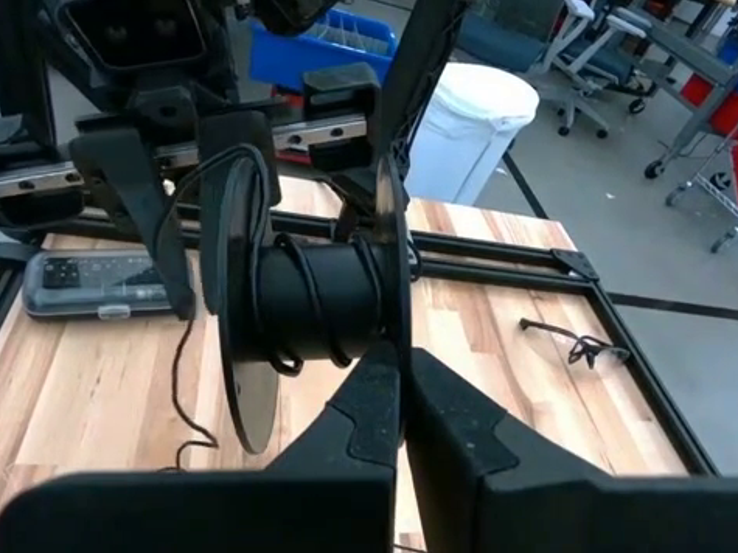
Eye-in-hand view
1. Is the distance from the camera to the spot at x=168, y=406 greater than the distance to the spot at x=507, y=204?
no
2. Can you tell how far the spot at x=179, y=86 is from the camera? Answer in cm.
roughly 19.8 cm
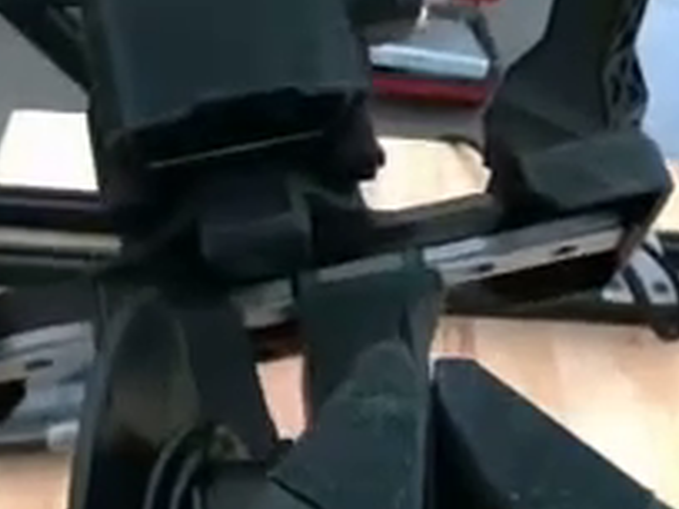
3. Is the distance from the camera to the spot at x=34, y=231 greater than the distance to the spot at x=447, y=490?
yes
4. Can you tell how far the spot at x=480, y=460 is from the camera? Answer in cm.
roughly 8.2 cm
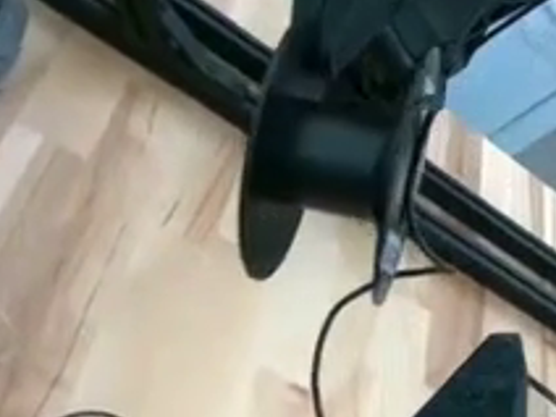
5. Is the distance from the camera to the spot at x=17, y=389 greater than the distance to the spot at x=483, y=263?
no
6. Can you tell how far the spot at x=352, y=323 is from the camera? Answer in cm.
roughly 58.9 cm
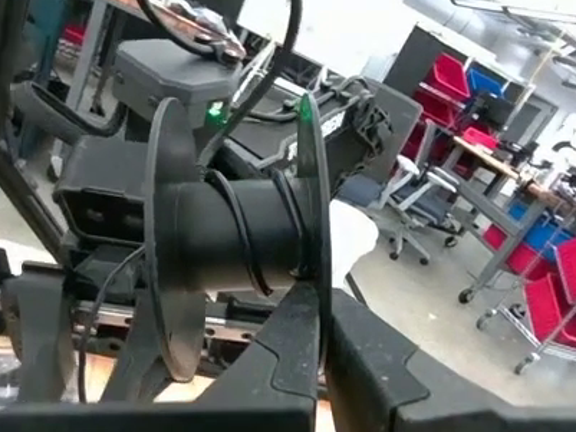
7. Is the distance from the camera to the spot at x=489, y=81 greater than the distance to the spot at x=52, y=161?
yes
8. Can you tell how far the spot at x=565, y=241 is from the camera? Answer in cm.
roughly 306.7 cm
